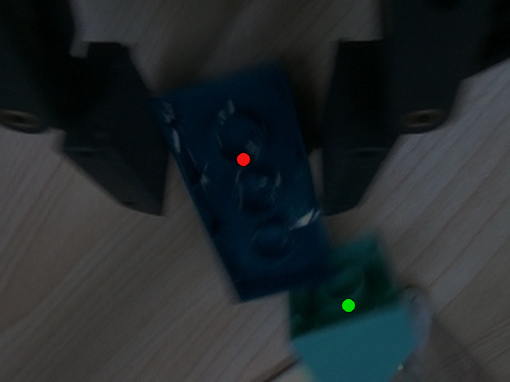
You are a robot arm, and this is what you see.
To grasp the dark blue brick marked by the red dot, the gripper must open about 3 centimetres.
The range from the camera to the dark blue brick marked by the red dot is 10 centimetres.
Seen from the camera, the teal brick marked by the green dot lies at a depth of 10 centimetres.
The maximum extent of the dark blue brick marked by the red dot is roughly 6 centimetres.
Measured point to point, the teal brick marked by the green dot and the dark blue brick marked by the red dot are 5 centimetres apart.
